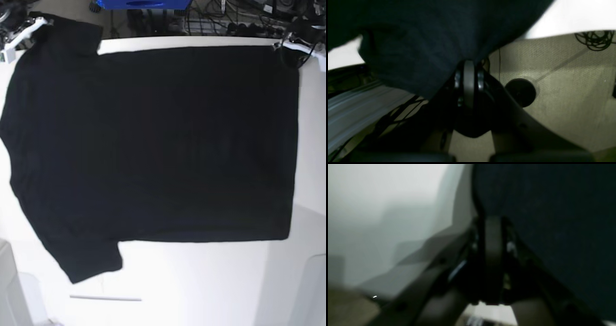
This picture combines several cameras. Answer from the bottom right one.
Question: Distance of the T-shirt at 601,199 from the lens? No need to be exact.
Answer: The distance from the camera to the T-shirt at 601,199 is 157 mm.

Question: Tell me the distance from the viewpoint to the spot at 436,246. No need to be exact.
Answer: The picture puts the spot at 436,246 at a depth of 136 mm.

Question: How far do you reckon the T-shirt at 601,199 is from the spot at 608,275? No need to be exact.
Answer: The straight-line distance between the T-shirt at 601,199 and the spot at 608,275 is 62 mm.

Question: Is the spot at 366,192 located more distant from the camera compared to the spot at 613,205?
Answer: No

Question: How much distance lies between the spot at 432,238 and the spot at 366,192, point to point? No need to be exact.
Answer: In the real scene, the spot at 432,238 and the spot at 366,192 are separated by 47 mm, point to point.

